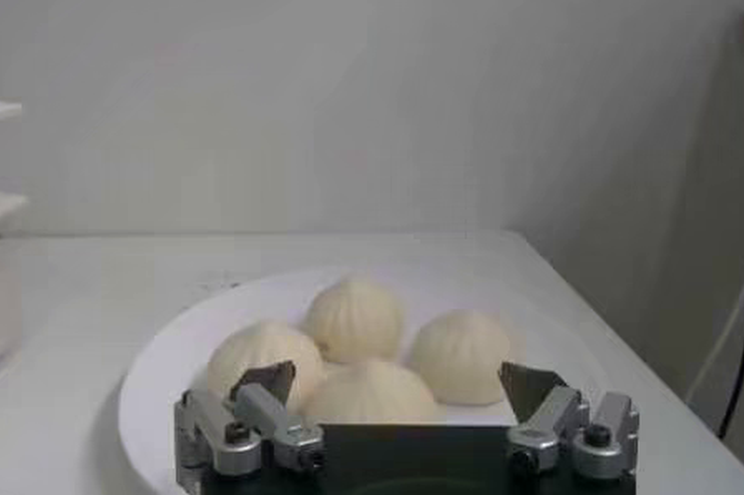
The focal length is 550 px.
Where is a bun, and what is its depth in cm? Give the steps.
Pixel: (359, 319)
Opposite edges: (304, 320), (404, 320)
Span in the image = 404 - 304 = 100 px
Physical span ≈ 7.7 cm
Distance = focal length * physical span / span in the image = 550 * 7.7 / 100 = 42.4 cm
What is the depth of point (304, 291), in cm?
49.2
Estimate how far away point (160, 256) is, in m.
0.611
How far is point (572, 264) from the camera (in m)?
0.770
